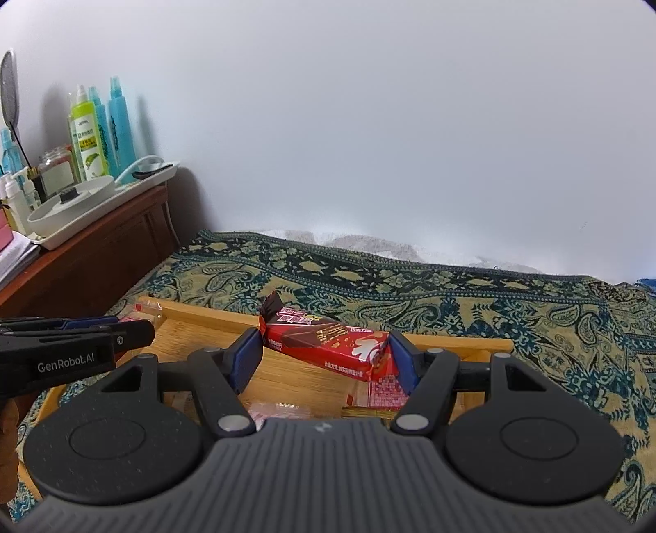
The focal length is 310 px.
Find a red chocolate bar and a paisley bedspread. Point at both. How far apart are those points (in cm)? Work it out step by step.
Red chocolate bar: pixel (356, 352), depth ~ 12.5 cm
Paisley bedspread: pixel (351, 287), depth ~ 34.0 cm
Gap in the image plane ~ 1.9 cm
Depth gap = 34.0 - 12.5 = 21.5 cm
Total distance = sqrt(gap in the image plane**2 + depth gap**2) = sqrt(1.9**2 + 21.5**2) = 21.6 cm
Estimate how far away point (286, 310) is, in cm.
15.4
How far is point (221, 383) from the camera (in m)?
0.072
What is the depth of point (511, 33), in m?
0.246
